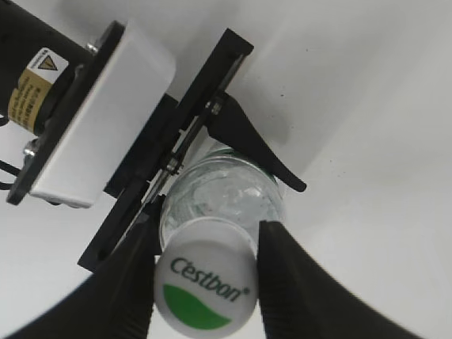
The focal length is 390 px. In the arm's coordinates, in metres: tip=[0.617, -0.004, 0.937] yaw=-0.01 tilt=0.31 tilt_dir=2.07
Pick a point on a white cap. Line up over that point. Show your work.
White cap: at (206, 294)
Spot straight below the gripper: (208, 251)
Gap right in the picture ≈ 0.002 m
Gap up in the picture ≈ -0.003 m
Picture right, in the arm's axes = (cos(yaw), sin(yaw)) = (cos(-0.01), sin(-0.01)) = (1.000, -0.010)
Picture up, in the arm's axes = (-sin(yaw), cos(yaw)) = (0.010, 1.000)
Move = gap right · picture right + gap up · picture up = 0.002 · (1.000, -0.010) + (-0.003) · (0.010, 1.000) = (0.002, -0.003) m
New position = tip + move = (0.617, -0.004) + (0.002, -0.003) = (0.619, -0.007) m
Length of the move = √(0.002² + (-0.003)²) = 0.004 m
Already lined up (within 0.02 m)? 0.004 < 0.02, so yes
